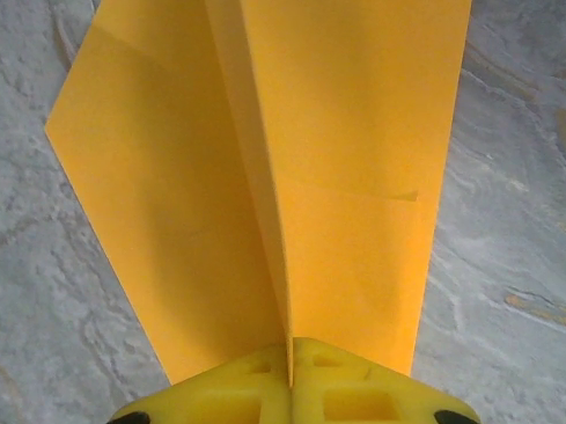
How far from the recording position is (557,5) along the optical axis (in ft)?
0.39

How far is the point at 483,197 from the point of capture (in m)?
0.11

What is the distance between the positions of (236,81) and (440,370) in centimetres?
8.2

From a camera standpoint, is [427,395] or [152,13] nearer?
[427,395]

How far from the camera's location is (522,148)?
110 millimetres

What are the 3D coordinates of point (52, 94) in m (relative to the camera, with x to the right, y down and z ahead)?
(-0.059, -0.030, 0.115)

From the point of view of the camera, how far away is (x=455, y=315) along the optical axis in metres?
0.10

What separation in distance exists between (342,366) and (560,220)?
0.07 meters

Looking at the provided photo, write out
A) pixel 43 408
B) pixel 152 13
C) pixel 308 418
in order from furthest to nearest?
pixel 152 13
pixel 43 408
pixel 308 418

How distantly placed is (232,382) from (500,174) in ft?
0.26

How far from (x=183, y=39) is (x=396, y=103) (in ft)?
0.19

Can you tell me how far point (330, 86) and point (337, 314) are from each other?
55 mm

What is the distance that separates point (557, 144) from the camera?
0.361 ft

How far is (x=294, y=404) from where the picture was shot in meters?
0.07

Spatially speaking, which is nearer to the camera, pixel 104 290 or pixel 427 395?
pixel 427 395

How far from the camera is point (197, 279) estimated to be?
10.1cm

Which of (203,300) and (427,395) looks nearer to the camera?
(427,395)

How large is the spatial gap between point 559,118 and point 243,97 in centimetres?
8.0

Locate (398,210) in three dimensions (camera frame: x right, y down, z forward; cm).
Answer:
(2.7, 0.0, 10.4)

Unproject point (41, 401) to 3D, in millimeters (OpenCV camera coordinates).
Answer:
(-52, 40, 98)

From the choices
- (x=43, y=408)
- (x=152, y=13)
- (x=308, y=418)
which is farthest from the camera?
(x=152, y=13)

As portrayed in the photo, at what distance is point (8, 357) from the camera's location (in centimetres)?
10.0

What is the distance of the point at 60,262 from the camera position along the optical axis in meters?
0.10
